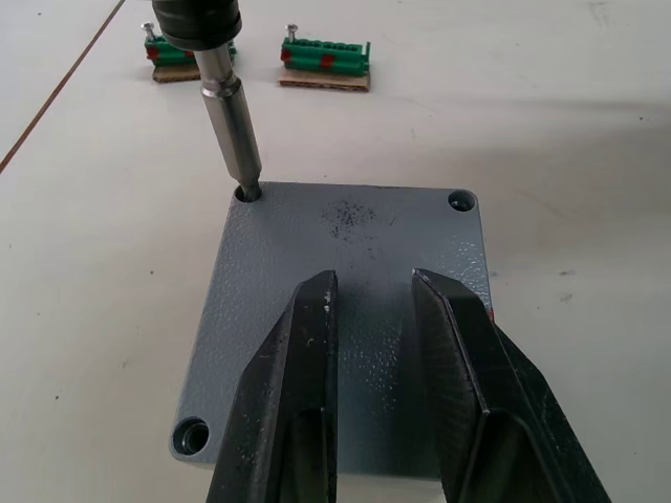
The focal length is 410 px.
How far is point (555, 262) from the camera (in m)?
0.17
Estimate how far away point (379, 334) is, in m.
0.10
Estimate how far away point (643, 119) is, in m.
0.21
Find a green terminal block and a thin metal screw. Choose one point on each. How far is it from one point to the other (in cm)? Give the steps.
Green terminal block: pixel (301, 52), depth: about 21.6 cm
Thin metal screw: pixel (150, 34), depth: about 21.4 cm
Offset across the image: about 8.0 cm
Depth offset = 21.6 - 21.4 = 0.2 cm
Straight-line distance = sqrt(offset across the image^2 + depth offset^2) = sqrt(8.0^2 + 0.2^2) = 8.0 cm
